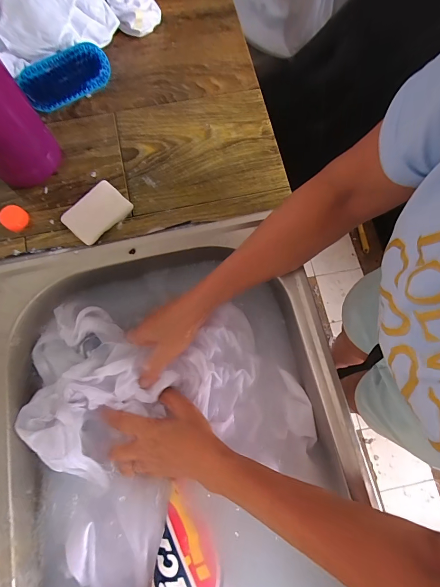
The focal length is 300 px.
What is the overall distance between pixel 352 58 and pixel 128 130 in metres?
0.567

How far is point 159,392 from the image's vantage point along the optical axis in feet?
1.243

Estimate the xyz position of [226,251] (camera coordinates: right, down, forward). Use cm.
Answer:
(0.9, -5.7, 41.0)

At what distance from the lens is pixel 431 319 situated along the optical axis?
217 millimetres

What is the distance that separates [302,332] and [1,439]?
35.9cm

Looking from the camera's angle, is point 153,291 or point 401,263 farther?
point 153,291

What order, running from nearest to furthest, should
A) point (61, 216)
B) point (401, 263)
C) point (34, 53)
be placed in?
point (401, 263) → point (61, 216) → point (34, 53)

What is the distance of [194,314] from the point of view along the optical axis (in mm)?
362

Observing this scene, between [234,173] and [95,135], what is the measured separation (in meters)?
0.208

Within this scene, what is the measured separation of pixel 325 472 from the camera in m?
0.360

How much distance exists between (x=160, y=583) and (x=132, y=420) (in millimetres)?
169

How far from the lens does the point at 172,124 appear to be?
0.443 m

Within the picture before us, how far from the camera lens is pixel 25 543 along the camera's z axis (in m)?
0.326

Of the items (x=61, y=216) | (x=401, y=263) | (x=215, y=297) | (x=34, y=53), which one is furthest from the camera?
(x=34, y=53)

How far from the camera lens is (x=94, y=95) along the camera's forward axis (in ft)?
1.486

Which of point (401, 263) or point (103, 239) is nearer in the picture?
point (401, 263)

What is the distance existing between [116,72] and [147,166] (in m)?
0.178

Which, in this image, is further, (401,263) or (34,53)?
(34,53)

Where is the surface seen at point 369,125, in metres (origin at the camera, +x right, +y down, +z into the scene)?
(0.339, -0.382, 0.691)

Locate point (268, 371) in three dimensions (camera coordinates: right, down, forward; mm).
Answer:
(63, 103, 400)

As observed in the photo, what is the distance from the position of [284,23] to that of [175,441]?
1.110 meters

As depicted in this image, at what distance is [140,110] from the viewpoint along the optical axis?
1.472 ft

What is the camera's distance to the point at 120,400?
0.372 metres
